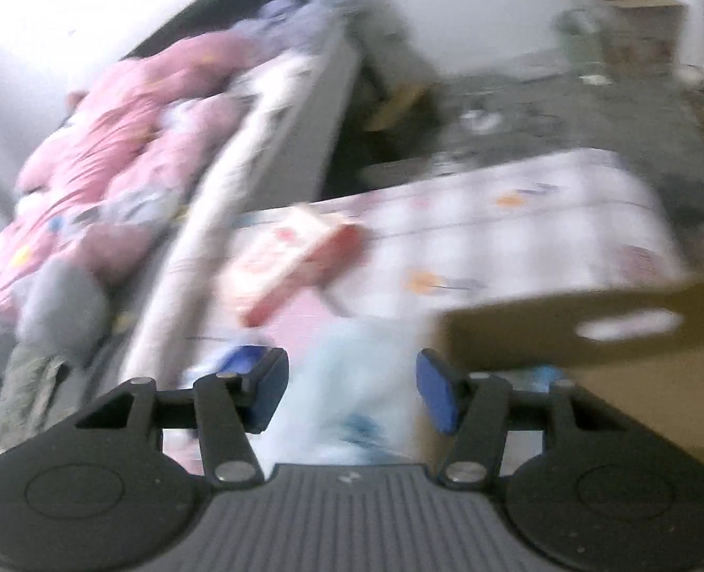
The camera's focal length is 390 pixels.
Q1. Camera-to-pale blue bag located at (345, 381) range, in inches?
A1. The picture puts the pale blue bag located at (345, 381) at a depth of 10.7 inches.

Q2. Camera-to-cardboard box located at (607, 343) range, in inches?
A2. The picture puts the cardboard box located at (607, 343) at a depth of 9.7 inches.

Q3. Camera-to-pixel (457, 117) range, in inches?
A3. The picture puts pixel (457, 117) at a depth of 55.4 inches.

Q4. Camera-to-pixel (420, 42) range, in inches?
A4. The picture puts pixel (420, 42) at a depth of 60.0 inches.

